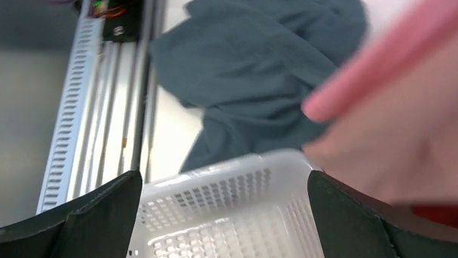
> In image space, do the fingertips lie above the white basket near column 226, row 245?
Yes.
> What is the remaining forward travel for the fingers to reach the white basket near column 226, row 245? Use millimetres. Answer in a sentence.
That'd be 62 mm.
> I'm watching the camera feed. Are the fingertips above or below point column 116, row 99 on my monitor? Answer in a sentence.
In the image, the fingertips are below point column 116, row 99.
